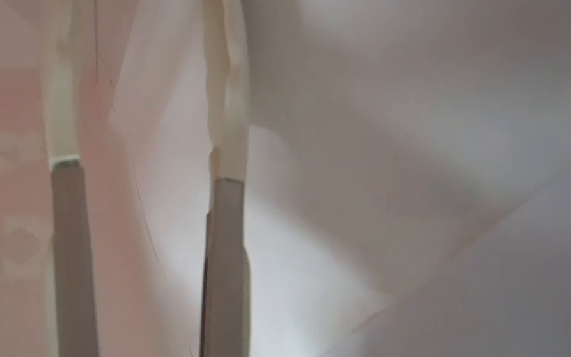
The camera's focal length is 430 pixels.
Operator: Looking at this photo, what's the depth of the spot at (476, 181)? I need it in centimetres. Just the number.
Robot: 9.1
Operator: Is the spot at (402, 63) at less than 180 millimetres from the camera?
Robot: yes
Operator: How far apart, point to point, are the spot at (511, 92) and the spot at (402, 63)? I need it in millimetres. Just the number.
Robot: 20
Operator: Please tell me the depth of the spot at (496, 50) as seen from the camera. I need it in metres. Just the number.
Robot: 0.083
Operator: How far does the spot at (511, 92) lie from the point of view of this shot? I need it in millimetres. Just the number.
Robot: 83
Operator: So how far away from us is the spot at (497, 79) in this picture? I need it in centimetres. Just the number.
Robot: 8.4
